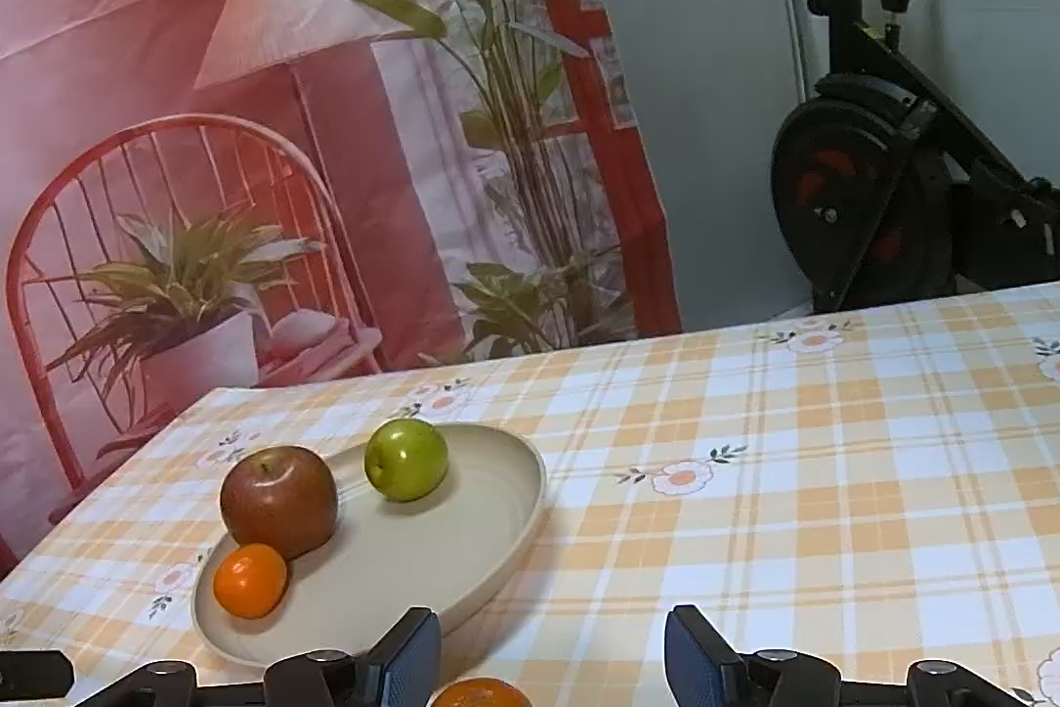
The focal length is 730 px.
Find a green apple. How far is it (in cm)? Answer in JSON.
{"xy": [404, 459], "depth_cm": 39.2}
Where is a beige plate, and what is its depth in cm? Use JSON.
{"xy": [430, 560], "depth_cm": 35.7}
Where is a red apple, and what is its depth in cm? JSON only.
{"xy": [278, 501], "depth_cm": 36.5}
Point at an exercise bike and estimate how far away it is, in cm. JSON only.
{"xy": [978, 178], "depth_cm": 82.1}
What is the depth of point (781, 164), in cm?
138.6
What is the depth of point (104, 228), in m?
0.654
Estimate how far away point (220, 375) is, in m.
0.782
